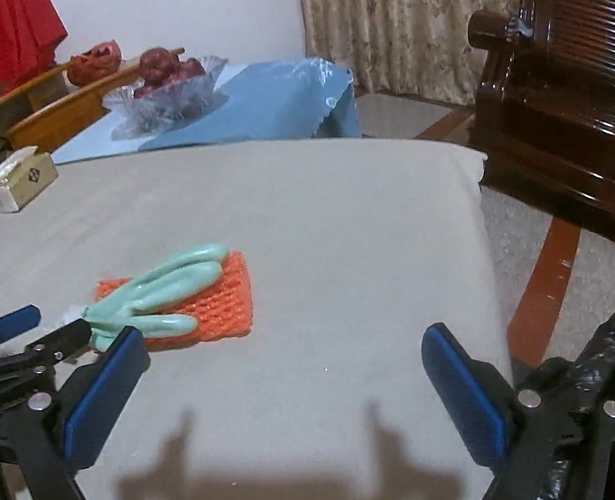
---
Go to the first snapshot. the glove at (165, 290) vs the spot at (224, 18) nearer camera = the glove at (165, 290)
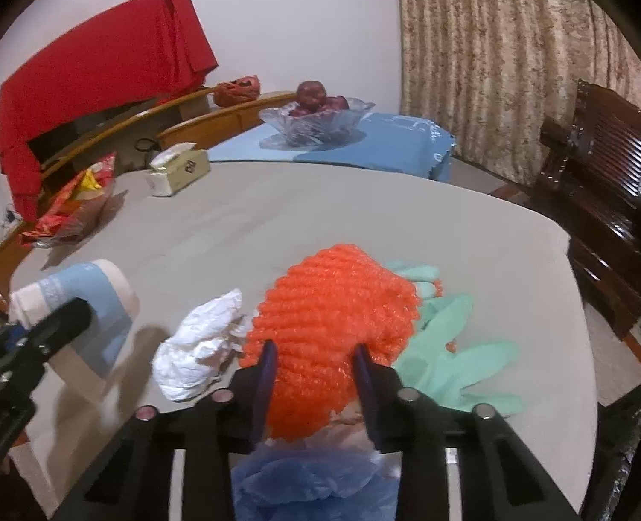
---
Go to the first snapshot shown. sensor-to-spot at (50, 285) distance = 29 cm
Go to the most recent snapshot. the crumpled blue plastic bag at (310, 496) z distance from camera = 7 cm
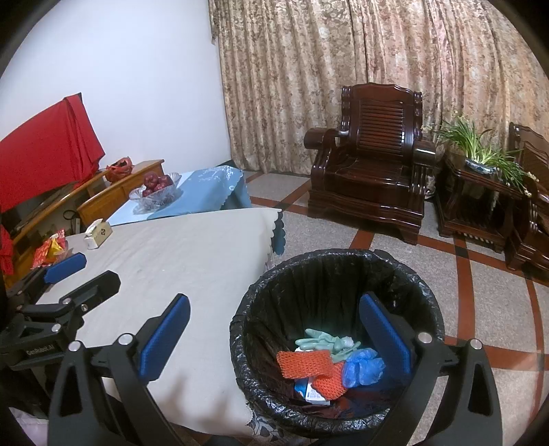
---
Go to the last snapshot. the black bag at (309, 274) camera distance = 42 cm
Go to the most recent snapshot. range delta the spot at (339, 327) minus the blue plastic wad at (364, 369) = 13 cm
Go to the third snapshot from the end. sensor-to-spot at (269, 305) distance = 24 cm
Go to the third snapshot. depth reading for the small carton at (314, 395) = 37 cm
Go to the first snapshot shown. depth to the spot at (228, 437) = 17 cm
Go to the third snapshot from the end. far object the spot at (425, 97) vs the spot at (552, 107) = the spot at (425, 97)
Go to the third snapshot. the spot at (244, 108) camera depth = 222 cm
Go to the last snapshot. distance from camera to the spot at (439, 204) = 125 cm
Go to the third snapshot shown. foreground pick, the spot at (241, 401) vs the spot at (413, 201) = the spot at (241, 401)
